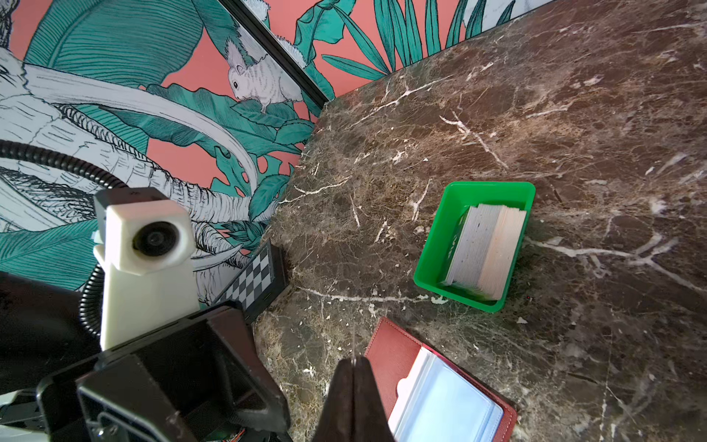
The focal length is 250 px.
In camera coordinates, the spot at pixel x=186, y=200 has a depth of 24.4 inches.
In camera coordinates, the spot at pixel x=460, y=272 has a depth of 10.0 inches.
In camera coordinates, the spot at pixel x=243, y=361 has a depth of 5.4 inches.
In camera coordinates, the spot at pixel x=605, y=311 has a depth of 8.2 inches.
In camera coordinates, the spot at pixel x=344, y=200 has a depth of 20.4 inches.
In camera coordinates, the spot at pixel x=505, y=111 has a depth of 13.8 inches.
